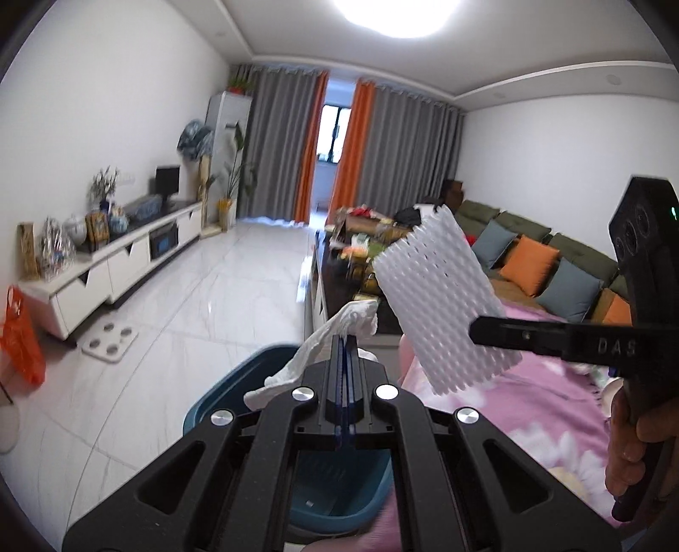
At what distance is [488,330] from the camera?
0.394 feet

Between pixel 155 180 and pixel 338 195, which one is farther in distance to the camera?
pixel 338 195

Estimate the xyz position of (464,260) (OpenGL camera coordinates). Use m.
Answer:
(0.067, 0.008, -0.131)

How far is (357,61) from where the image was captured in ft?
8.16

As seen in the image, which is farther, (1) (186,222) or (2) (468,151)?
(2) (468,151)

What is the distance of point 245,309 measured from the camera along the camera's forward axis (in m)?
1.53

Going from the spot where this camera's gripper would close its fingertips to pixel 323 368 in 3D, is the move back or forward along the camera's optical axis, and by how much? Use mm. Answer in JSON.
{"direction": "back", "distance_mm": 33}

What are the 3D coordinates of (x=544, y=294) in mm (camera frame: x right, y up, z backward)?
(1407, -132, -1391)

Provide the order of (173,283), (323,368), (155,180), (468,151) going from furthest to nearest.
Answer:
(468,151) > (155,180) > (173,283) > (323,368)

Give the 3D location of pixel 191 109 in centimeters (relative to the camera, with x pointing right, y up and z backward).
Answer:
(-167.8, 186.0, -213.0)

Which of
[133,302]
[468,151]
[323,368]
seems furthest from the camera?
[468,151]

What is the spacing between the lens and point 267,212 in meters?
3.54

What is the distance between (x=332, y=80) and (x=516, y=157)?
8.904ft

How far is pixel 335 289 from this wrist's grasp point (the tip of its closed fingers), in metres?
0.98

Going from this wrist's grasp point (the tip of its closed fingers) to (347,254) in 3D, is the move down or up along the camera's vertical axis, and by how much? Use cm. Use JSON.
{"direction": "up", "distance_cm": 13.1}

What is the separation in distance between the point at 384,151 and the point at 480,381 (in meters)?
3.76

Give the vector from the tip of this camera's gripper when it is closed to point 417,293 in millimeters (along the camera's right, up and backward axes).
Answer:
(44, 24, -15)

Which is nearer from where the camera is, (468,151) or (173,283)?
(173,283)

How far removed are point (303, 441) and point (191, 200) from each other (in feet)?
9.72

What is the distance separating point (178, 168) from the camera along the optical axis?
6.946 ft

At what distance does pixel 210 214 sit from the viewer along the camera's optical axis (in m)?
2.89

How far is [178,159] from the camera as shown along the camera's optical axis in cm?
223.8

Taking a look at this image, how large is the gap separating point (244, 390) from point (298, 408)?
22.2 centimetres

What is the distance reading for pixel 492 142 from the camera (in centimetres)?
265.8

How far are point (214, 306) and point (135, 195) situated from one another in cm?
129.8

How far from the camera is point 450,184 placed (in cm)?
334.4
